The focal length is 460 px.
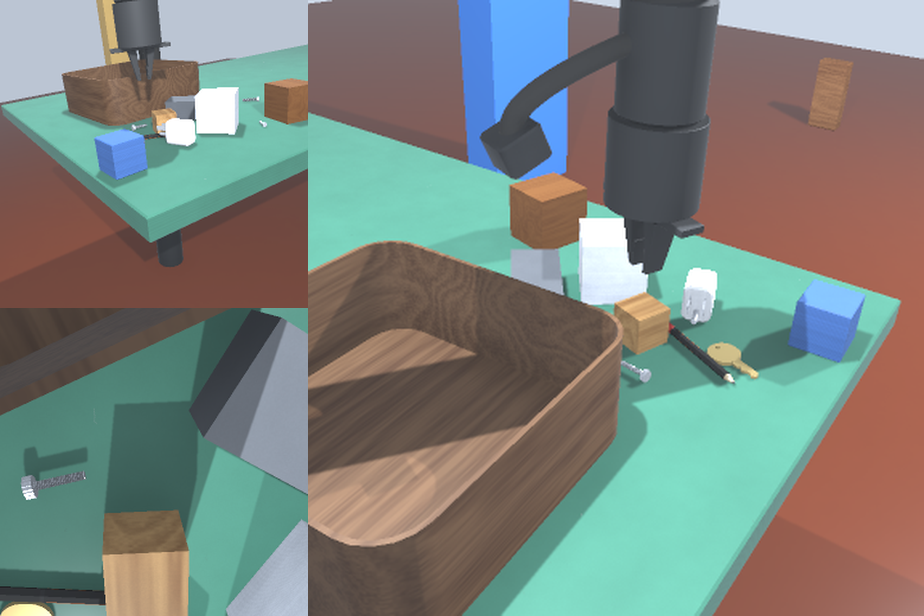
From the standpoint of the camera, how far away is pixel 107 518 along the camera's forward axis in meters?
0.195

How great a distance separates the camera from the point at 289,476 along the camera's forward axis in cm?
16.1

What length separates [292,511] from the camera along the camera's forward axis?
206 mm

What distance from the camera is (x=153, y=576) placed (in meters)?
0.174

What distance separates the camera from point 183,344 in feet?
0.573

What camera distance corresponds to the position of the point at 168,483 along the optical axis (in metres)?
0.196

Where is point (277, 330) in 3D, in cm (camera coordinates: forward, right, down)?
(14.2, 3.7, -3.9)

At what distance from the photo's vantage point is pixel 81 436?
0.185 metres

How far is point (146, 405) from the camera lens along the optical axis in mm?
182

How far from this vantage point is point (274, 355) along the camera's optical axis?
5.72 inches
